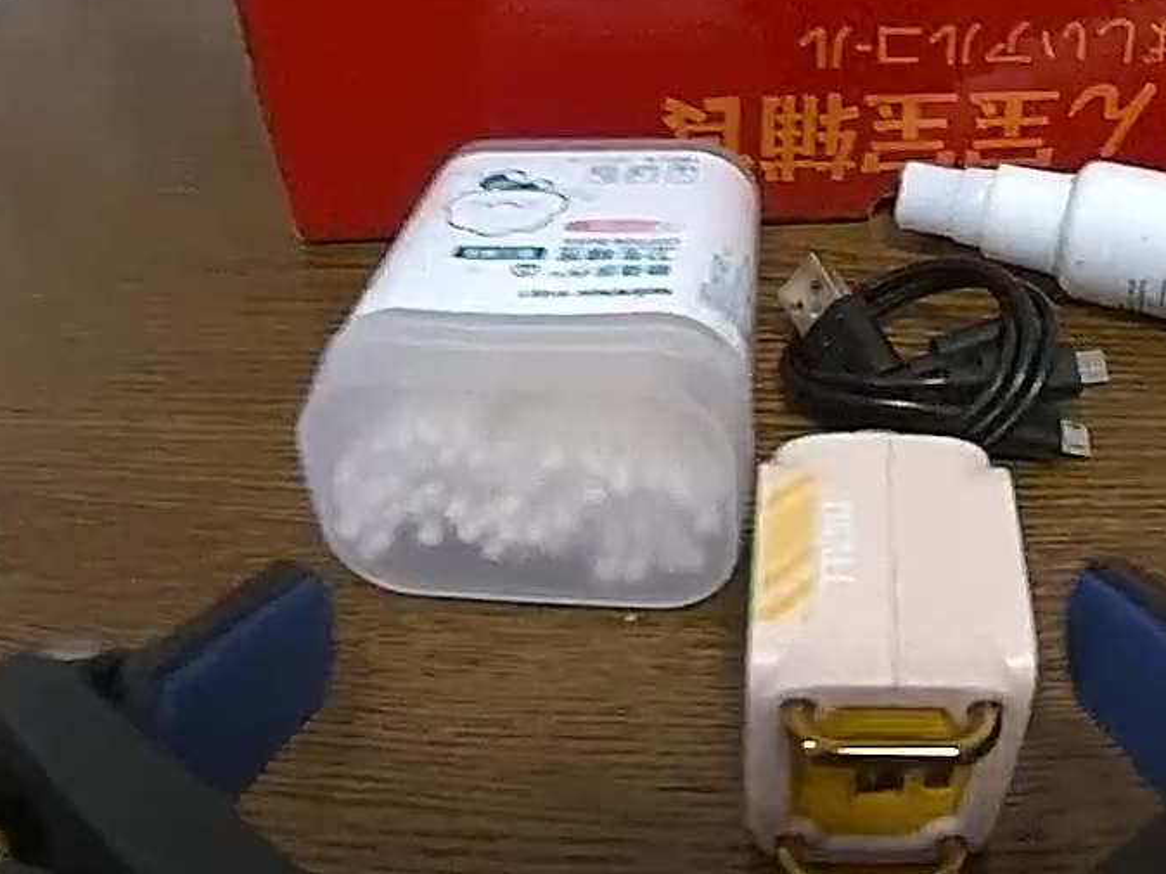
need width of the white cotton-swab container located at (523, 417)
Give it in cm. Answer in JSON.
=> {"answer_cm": 6.4}
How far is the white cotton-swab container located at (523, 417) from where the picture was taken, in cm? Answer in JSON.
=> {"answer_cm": 18.3}
